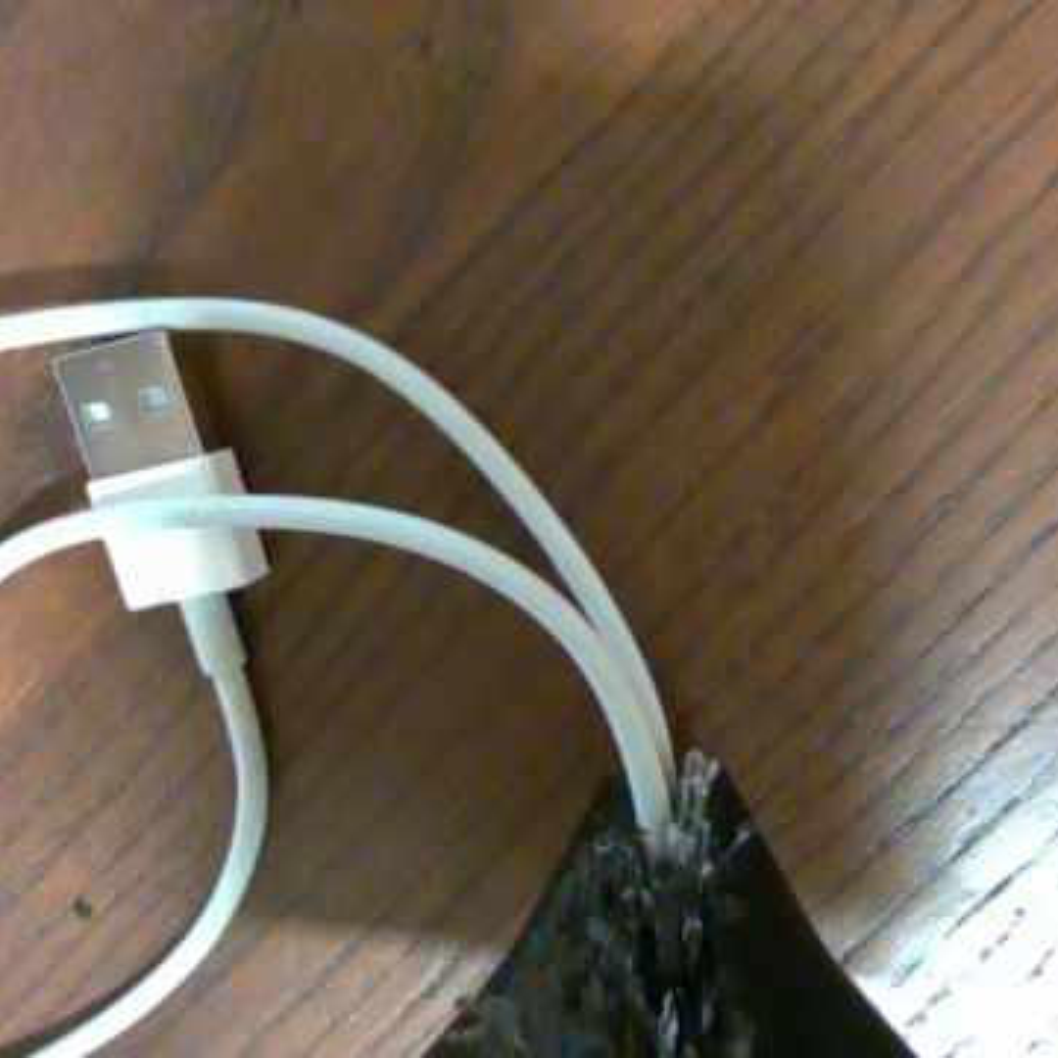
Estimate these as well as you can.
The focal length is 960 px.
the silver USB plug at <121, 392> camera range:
93mm
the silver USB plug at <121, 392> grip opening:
12mm
